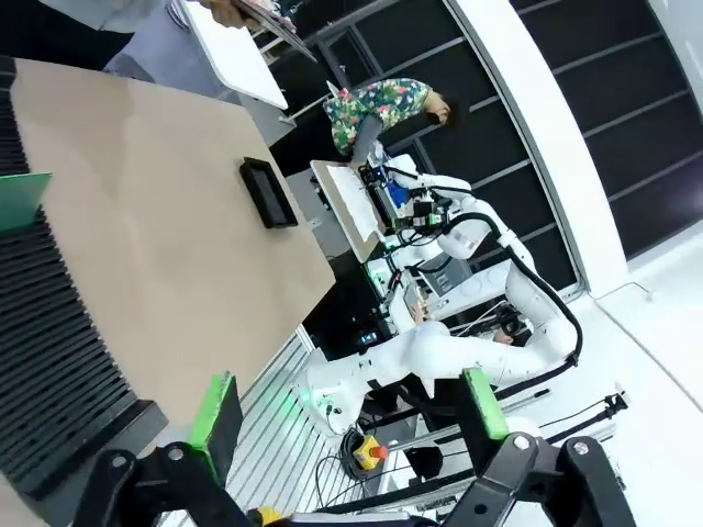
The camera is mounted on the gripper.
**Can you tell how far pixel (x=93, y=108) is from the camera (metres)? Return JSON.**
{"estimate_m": 0.49}

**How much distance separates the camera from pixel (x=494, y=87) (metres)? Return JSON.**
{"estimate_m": 4.21}

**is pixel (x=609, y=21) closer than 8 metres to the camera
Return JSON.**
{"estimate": true}

